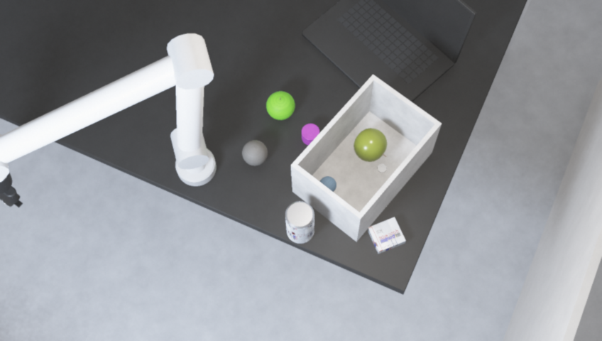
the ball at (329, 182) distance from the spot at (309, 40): 0.42 metres
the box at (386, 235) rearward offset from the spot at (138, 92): 0.36 metres
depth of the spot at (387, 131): 2.12 metres
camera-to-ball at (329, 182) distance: 2.03 metres
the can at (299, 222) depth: 1.91 metres
